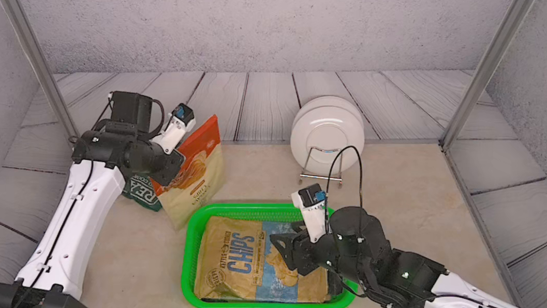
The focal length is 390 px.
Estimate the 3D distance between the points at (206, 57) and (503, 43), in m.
0.750
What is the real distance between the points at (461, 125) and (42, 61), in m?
1.213
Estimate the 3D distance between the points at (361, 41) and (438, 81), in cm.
27.4
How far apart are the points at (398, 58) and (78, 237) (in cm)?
92.6
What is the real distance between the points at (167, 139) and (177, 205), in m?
0.234
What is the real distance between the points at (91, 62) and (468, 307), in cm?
100.3
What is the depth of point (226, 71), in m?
1.071
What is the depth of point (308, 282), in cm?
83.1
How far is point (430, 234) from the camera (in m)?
1.033
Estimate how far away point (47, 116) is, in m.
1.118
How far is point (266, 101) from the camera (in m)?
1.150
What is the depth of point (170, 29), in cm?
98.4
